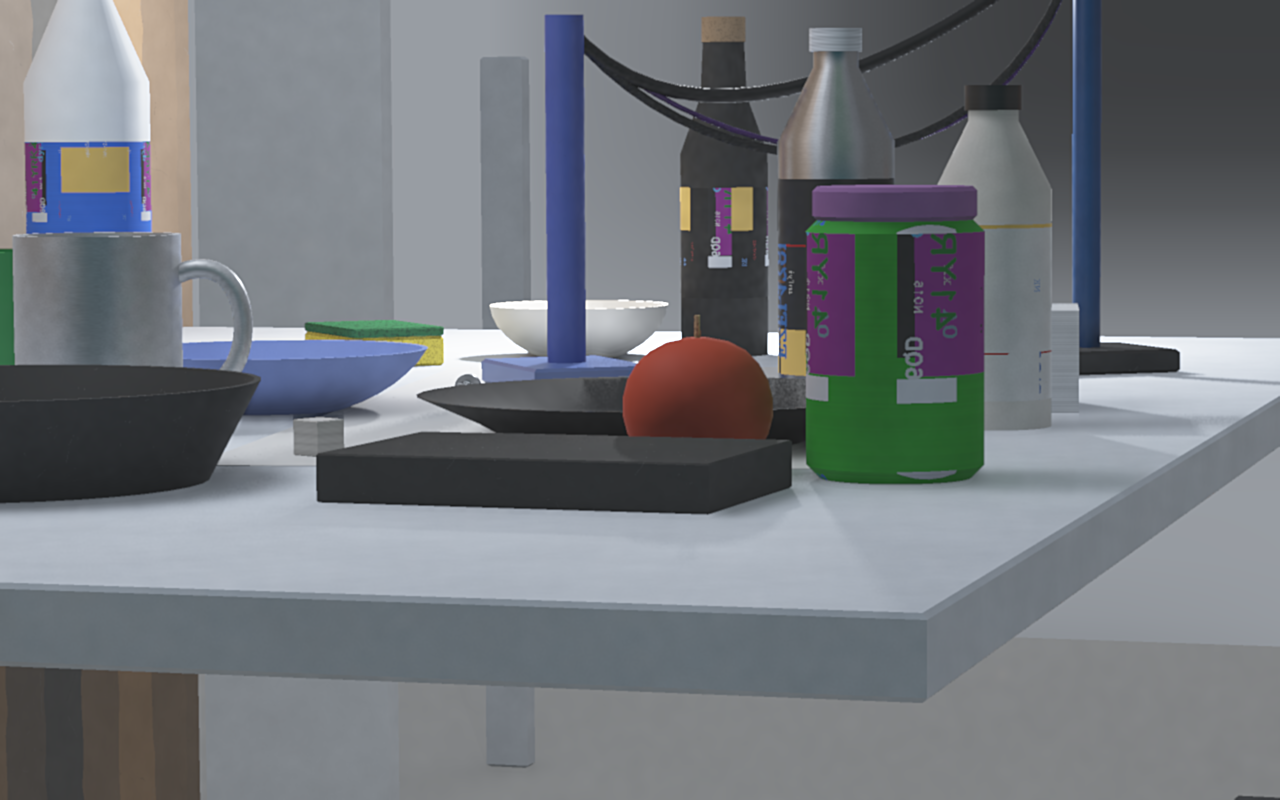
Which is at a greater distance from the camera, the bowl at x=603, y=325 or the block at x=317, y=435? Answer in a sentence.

Ranking the bowl at x=603, y=325 and the block at x=317, y=435 by depth, the farther comes out as the bowl.

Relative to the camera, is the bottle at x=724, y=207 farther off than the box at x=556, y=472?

Yes.

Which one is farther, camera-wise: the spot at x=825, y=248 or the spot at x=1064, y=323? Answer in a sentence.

Depth comparison of the spot at x=825, y=248 and the spot at x=1064, y=323: the farther is the spot at x=1064, y=323.

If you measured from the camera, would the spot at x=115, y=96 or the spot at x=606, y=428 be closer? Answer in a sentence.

In the depth comparison of the spot at x=115, y=96 and the spot at x=606, y=428, the closer one is the spot at x=606, y=428.

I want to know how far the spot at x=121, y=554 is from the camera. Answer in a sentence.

The distance between the lens and the spot at x=121, y=554 is 4.5 feet.

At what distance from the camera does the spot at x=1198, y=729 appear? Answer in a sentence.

The z-distance from the camera to the spot at x=1198, y=729 is 18.3 feet.

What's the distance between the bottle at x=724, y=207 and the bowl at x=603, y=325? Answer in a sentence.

The segment joining the bottle at x=724, y=207 and the bowl at x=603, y=325 has a length of 0.4 feet.

